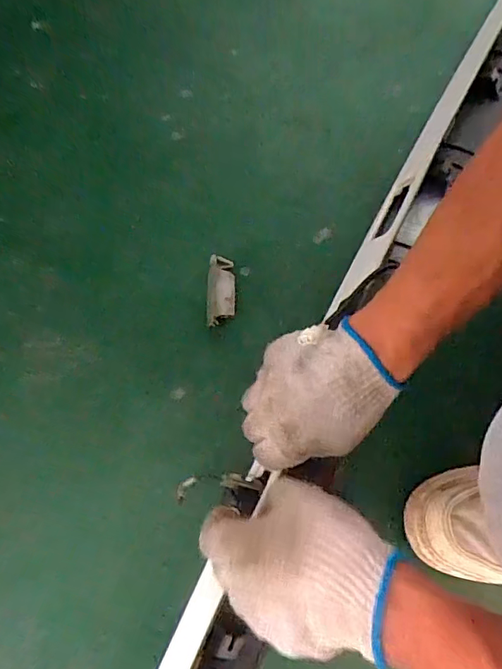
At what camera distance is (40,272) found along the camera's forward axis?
52.6cm

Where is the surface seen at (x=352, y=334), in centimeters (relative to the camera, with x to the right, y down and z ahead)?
(7.3, 0.0, 35.3)

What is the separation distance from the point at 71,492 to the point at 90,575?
8.1 centimetres

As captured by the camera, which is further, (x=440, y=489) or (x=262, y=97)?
(x=262, y=97)

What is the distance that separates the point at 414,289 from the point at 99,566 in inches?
15.65

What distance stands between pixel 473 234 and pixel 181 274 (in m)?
0.32

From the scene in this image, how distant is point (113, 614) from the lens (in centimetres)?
46.9

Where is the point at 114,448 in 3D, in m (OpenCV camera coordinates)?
(-0.140, 0.117, 0.502)

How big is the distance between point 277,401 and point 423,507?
21.2 cm

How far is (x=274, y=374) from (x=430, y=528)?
0.744 ft

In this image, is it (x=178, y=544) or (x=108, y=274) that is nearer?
(x=178, y=544)

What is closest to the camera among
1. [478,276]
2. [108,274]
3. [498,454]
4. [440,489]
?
[498,454]

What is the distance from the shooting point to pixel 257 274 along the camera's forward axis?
21.16 inches

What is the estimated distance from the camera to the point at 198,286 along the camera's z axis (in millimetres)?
520

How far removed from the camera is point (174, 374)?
51.1 cm

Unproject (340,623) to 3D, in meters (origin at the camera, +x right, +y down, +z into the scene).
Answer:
(0.050, 0.160, 0.270)

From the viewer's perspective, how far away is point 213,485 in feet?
1.58

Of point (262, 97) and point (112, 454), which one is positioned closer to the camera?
point (112, 454)

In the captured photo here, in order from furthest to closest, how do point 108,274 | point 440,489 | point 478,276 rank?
point 108,274 → point 440,489 → point 478,276

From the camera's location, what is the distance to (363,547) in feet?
0.90

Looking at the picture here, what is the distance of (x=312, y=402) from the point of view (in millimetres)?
348

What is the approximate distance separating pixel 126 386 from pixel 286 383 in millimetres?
218

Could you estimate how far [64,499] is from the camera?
0.49 meters
